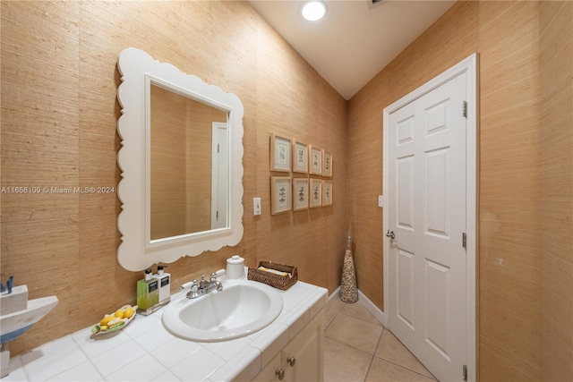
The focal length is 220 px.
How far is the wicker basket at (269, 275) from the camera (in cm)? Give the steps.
Opposite edges: (248, 269), (298, 279)
Actual size ≈ 25.7 cm
Size in pixels = √((298 - 248)² + (279 - 269)²) = 51 px
Distance from the camera = focal length · actual size / size in pixels = 220 · 25.7 / 51 = 110.9 cm
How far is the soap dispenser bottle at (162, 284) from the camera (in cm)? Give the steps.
Opposite edges: (159, 265), (166, 300)
Actual size ≈ 14.7 cm
Size in pixels = √((166 - 159)² + (300 - 265)²) = 36 px
Distance from the camera = focal length · actual size / size in pixels = 220 · 14.7 / 36 = 89.8 cm
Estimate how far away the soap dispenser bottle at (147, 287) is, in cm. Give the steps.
Opposite edges: (146, 269), (146, 310)
Actual size ≈ 16.0 cm
Size in pixels = 310 - 269 = 41 px
Distance from the camera = focal length · actual size / size in pixels = 220 · 16.0 / 41 = 85.9 cm
